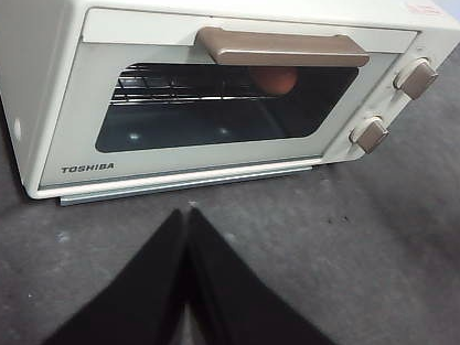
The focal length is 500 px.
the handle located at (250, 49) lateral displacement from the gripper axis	right: 0.04 m
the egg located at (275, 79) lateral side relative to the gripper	right
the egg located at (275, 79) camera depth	0.40 m
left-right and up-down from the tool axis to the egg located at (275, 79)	right: 0.07 m and down: 0.05 m
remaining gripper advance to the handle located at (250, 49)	0.20 m
